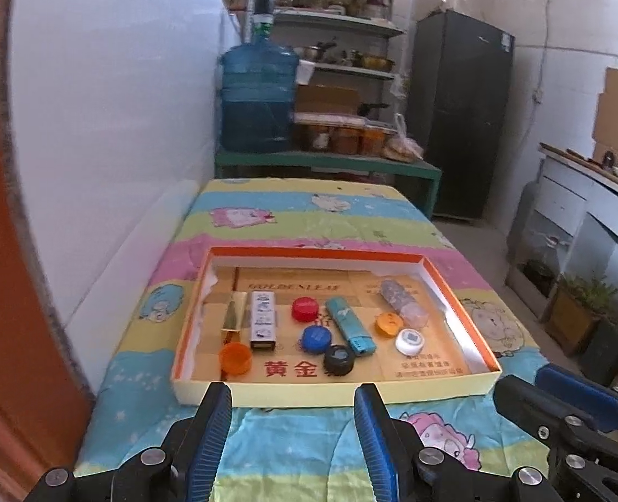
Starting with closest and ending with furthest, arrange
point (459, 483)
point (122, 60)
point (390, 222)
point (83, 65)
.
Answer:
point (459, 483)
point (83, 65)
point (122, 60)
point (390, 222)

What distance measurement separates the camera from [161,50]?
1.359 ft

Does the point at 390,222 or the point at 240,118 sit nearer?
the point at 390,222

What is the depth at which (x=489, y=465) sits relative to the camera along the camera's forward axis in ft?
0.705

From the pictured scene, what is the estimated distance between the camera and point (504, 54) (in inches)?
68.27

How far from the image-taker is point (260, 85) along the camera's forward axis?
1.045 m

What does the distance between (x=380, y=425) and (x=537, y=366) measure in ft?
1.186

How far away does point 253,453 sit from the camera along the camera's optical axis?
219 millimetres

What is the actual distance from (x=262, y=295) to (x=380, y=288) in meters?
0.152

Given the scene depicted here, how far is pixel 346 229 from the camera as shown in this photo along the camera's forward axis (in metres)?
0.608

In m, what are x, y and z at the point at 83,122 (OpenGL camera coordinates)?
(-0.190, 0.120, -0.232)

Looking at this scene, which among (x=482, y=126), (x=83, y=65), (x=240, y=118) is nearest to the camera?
(x=83, y=65)

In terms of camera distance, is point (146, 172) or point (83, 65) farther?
point (146, 172)

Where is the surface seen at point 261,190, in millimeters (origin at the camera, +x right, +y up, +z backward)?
(-109, 141, -777)

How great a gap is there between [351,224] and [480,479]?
0.582m

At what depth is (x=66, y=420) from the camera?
19.1 cm

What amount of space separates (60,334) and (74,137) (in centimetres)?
16.0

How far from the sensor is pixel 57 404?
184 millimetres

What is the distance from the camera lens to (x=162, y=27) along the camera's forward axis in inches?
15.58

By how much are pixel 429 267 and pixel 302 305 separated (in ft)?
0.657

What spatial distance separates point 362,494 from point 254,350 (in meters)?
0.171

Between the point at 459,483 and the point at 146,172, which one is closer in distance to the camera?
the point at 459,483

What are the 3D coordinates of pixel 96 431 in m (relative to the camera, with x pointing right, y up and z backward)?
(-0.176, -0.142, -0.209)
